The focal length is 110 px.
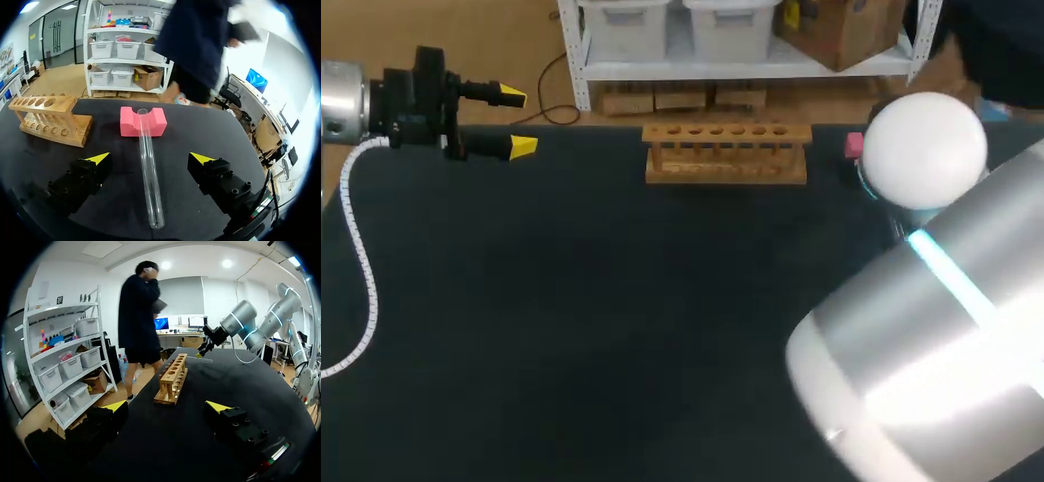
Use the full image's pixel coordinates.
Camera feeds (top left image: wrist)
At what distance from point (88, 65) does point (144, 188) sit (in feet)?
4.84

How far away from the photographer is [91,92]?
4.666ft

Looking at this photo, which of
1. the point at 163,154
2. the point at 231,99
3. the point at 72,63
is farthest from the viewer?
the point at 72,63

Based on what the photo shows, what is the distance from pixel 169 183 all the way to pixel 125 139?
0.359 ft

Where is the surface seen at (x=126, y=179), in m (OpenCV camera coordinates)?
(-0.040, 0.094, 0.136)

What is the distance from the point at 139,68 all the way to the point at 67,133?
1342 mm

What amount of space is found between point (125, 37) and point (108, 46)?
233 mm

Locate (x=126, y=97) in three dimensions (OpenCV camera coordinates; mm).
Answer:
(-393, -286, 1525)

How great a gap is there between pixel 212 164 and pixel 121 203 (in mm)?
129

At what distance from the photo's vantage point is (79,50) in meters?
2.10

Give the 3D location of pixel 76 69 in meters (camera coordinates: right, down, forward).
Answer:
(-2.030, -1.234, 2.040)

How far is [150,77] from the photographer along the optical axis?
1.33 metres

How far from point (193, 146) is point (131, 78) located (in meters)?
1.54

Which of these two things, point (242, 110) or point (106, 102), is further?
point (242, 110)

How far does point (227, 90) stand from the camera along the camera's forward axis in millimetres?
1583

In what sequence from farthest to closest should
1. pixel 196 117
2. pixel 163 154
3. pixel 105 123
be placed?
1. pixel 196 117
2. pixel 105 123
3. pixel 163 154

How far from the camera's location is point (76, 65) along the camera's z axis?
2.25 metres

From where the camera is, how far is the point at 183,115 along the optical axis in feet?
0.89

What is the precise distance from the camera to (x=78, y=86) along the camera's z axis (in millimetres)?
1533

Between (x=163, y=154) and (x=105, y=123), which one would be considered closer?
(x=163, y=154)

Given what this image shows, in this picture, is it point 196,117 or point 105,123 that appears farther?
point 196,117

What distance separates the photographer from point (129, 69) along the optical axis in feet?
4.46

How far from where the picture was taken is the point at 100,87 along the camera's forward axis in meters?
1.34
